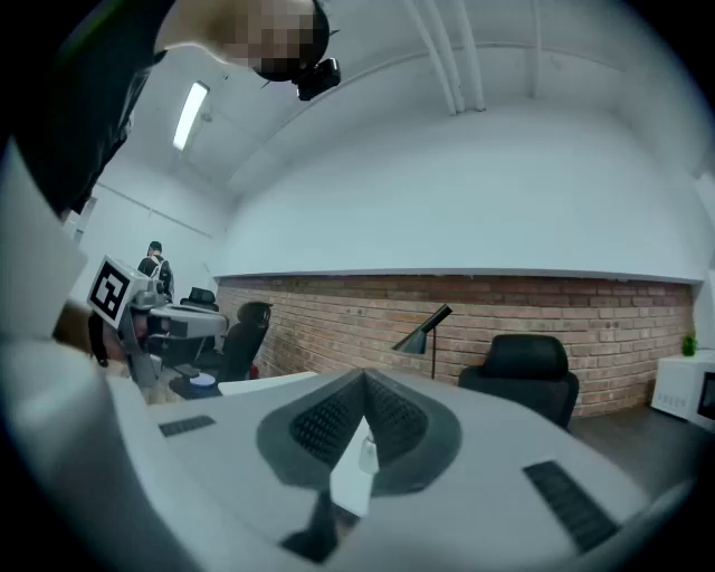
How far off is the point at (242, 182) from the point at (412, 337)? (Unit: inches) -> They're about 153.5 inches apart.
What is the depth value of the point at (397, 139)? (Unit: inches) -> Roughly 44.4 inches from the viewpoint.
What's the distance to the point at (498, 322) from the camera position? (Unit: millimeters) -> Its depth is about 656 millimeters.
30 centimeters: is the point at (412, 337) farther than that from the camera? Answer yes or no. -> Yes
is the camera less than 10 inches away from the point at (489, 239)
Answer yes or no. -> No
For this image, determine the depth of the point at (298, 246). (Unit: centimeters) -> Estimated at 130.8 centimeters.
